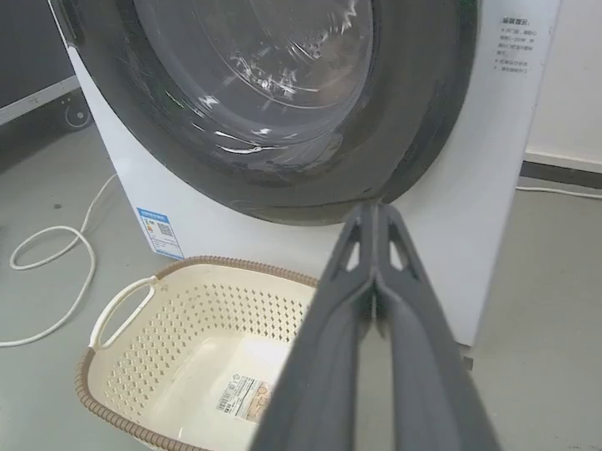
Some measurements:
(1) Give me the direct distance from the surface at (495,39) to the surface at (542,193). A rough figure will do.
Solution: They're about 27 in apart.
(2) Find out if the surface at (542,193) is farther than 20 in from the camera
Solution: yes
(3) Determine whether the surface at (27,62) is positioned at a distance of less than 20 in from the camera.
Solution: no
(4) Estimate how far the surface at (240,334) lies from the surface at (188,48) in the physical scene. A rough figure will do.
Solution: Just about 17 in.
